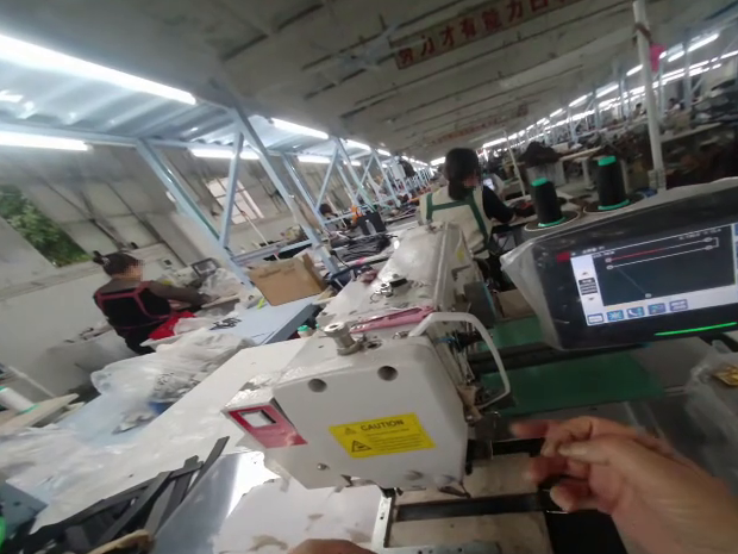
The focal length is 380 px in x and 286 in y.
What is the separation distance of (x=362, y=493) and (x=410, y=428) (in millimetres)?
251

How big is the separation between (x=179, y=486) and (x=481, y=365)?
0.529 meters

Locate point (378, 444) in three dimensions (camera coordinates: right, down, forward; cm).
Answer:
(0.5, 14.9, 23.3)

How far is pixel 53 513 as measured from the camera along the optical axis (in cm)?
59.3

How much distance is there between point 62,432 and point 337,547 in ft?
4.166

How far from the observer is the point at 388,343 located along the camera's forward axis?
0.813 feet

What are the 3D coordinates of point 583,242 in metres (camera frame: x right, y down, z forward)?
(0.168, -0.037, 0.294)

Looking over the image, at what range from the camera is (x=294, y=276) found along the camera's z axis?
2065 millimetres

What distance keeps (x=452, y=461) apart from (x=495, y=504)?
0.502ft

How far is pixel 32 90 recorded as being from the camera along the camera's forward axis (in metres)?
1.784

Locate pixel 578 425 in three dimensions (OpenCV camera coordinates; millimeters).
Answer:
(132, 124, 208)

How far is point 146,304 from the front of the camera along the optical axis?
9.066 feet

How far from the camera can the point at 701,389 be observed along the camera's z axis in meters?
0.337

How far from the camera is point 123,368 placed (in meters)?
1.284

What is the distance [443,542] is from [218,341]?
1.273 meters

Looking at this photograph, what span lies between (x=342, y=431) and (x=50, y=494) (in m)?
0.815

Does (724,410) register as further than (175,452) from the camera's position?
No

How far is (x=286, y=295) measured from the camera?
212.4 centimetres

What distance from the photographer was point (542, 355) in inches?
19.88
